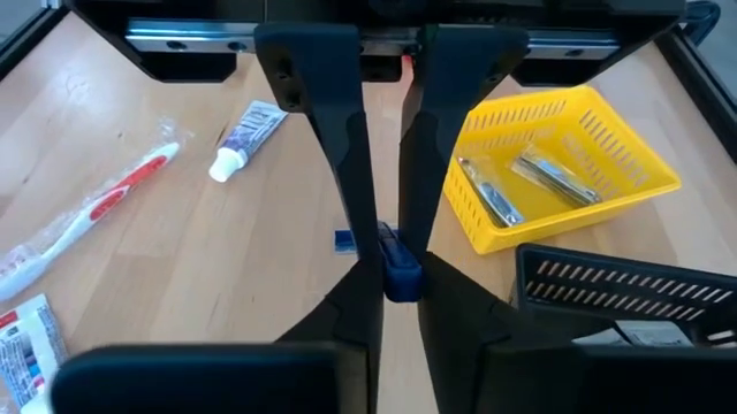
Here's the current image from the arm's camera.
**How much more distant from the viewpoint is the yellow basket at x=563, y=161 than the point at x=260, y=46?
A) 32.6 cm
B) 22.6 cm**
B

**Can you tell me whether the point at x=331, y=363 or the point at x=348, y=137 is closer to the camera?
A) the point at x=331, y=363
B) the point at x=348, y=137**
A

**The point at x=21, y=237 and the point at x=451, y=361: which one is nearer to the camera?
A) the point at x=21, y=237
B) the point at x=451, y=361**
B

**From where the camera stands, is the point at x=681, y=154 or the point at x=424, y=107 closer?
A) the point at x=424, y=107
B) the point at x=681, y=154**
A

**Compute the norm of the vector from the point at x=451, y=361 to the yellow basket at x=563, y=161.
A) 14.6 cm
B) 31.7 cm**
B

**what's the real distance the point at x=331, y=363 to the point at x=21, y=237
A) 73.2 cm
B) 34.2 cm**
B

